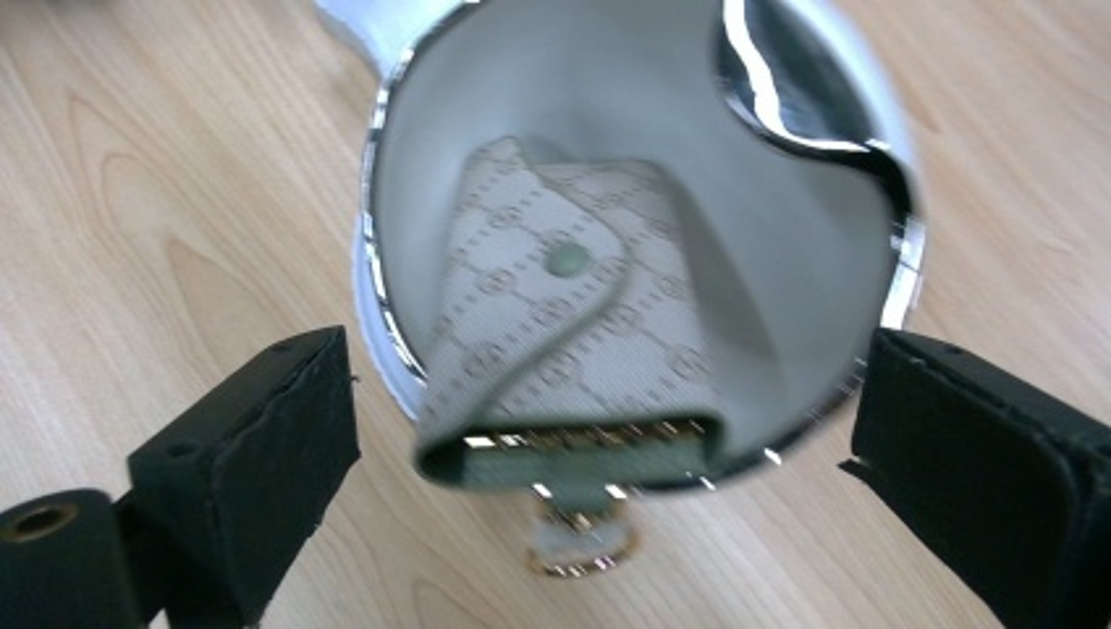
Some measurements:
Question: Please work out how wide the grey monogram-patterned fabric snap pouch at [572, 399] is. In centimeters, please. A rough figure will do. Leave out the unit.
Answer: 6

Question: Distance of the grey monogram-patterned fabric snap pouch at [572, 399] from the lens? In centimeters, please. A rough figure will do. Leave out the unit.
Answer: 12

